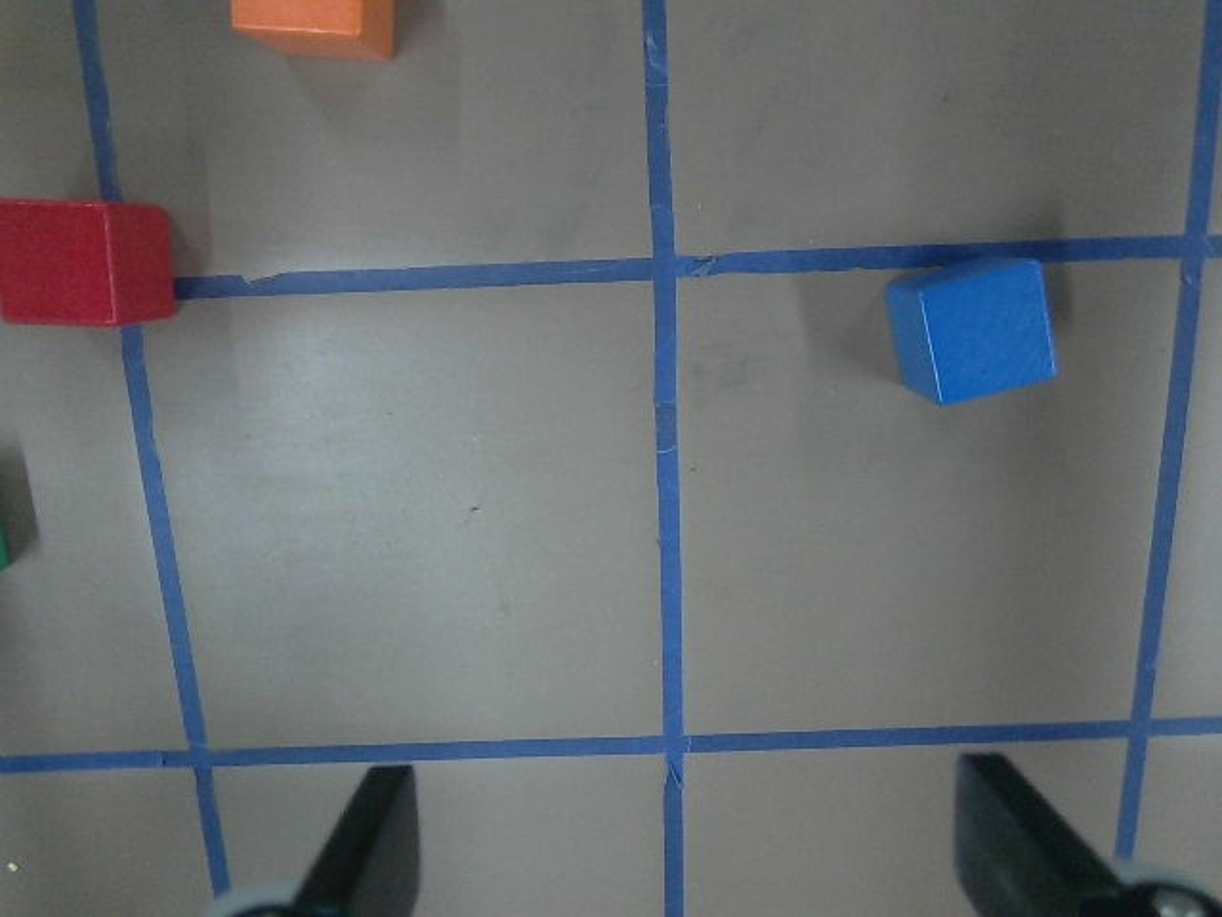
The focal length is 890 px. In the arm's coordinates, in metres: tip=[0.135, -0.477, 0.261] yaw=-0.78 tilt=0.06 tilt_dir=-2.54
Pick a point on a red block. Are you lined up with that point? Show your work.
Red block: pixel (83, 262)
Spot straight below the gripper: (647, 484)
Error right in the image ≈ -0.223 m
Error up in the image ≈ 0.107 m
Image right, in the arm's axes = (cos(yaw), sin(yaw)) = (cos(-0.78), sin(-0.78)) = (0.711, -0.703)
Image up, in the arm's axes = (-sin(yaw), cos(yaw)) = (0.703, 0.711)
Move = error right × image right + error up × image up = -0.223 × (0.711, -0.703) + 0.107 × (0.703, 0.711) = (-0.083, 0.233) m
New position = tip + move = (0.135, -0.477) + (-0.083, 0.233) = (0.052, -0.244) m
Length of the move = √((-0.083)² + 0.233²) = 0.247 m
Lined up (within 0.02 m)? 0.247 ≥ 0.02, so no
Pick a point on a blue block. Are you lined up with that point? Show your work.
Blue block: pixel (969, 323)
Spot straight below the gripper: (647, 484)
Error right in the image ≈ 0.128 m
Error up in the image ≈ 0.074 m
Image right, in the arm's axes = (cos(yaw), sin(yaw)) = (cos(-0.78), sin(-0.78)) = (0.711, -0.703)
Image up, in the arm's axes = (-sin(yaw), cos(yaw)) = (0.703, 0.711)
Move = error right × image right + error up × image up = 0.128 × (0.711, -0.703) + 0.074 × (0.703, 0.711) = (0.143, -0.037) m
New position = tip + move = (0.135, -0.477) + (0.143, -0.037) = (0.278, -0.514) m
Length of the move = √(0.143² + (-0.037)²) = 0.148 m
Lined up (within 0.02 m)? 0.148 ≥ 0.02, so no
